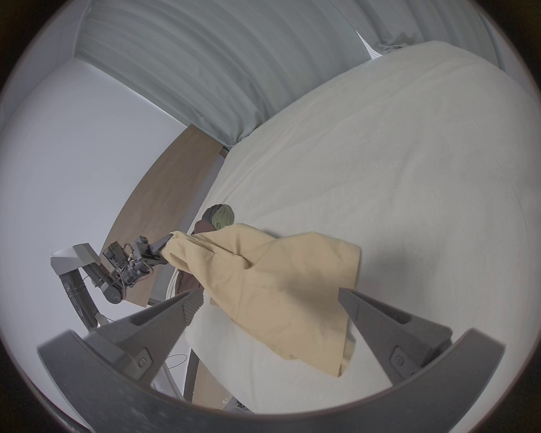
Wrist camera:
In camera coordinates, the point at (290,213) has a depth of 35.2 centimetres.
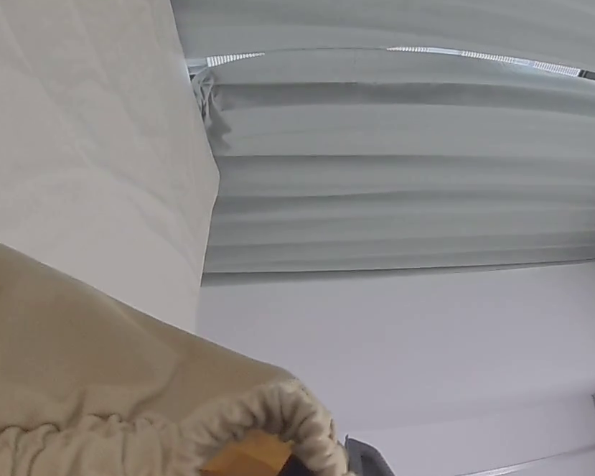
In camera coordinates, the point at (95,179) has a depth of 64.0 centimetres.
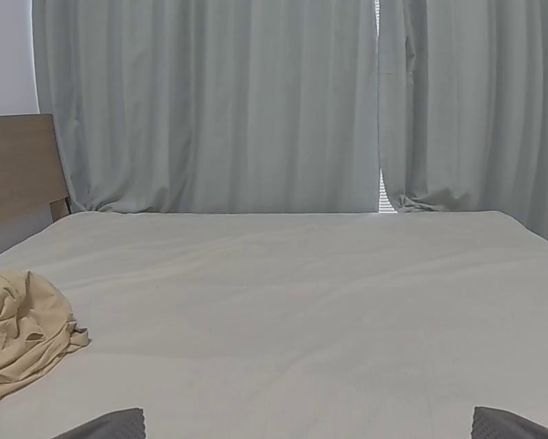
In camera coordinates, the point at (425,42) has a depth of 120.5 centimetres.
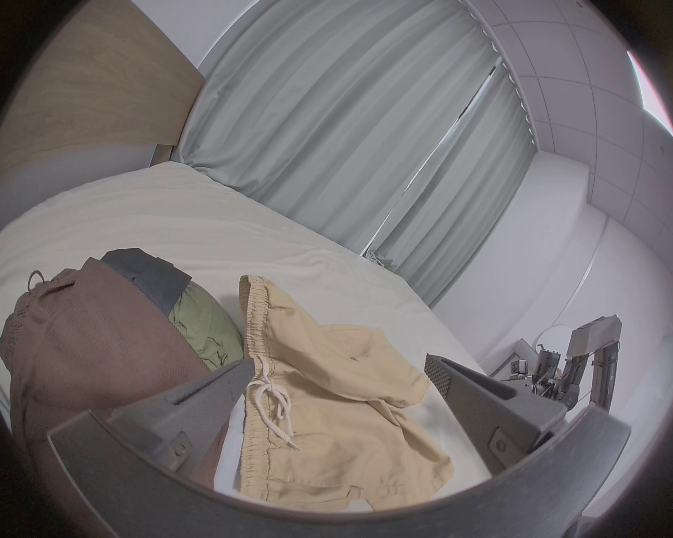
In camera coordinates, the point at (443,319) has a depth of 201.5 centimetres.
